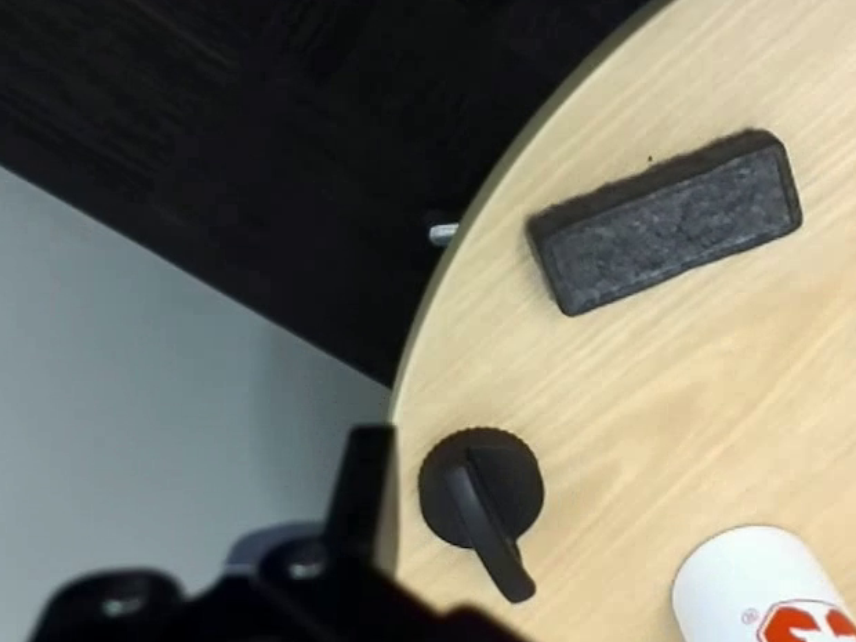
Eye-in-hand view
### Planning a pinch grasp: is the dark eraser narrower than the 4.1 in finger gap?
yes

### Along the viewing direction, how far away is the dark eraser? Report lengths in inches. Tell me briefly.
The distance from the camera to the dark eraser is 18.8 in.

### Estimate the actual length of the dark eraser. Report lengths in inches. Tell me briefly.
Based on the photo, the length of the dark eraser is estimated at 4.9 in.

